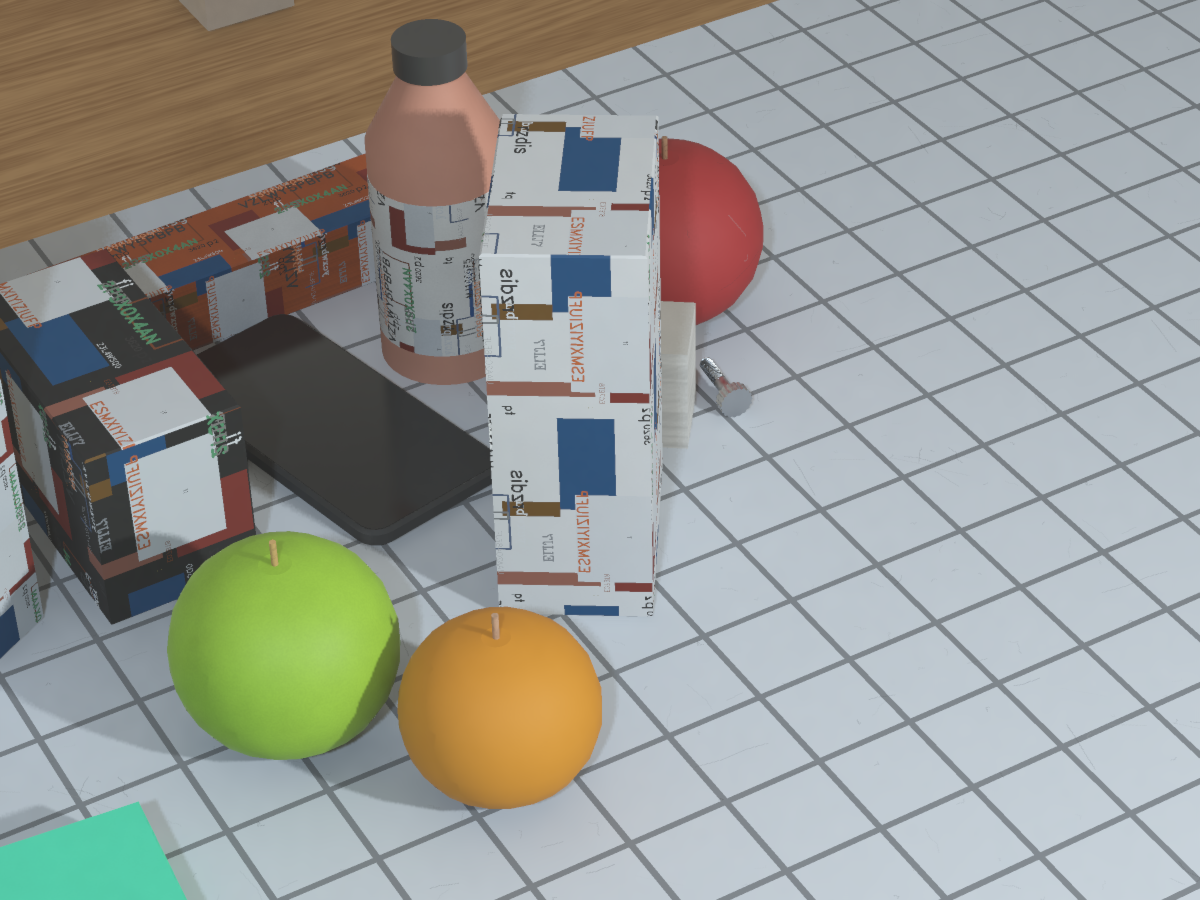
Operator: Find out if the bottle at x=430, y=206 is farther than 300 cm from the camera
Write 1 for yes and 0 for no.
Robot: 0
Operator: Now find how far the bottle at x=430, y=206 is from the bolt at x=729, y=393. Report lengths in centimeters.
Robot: 14 cm.
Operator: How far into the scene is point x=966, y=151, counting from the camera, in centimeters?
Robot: 140 cm.
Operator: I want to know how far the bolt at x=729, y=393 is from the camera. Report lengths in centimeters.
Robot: 124 cm.
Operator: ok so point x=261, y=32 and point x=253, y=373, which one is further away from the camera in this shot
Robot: Point x=261, y=32.
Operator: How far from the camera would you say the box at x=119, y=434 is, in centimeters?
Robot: 112 cm.
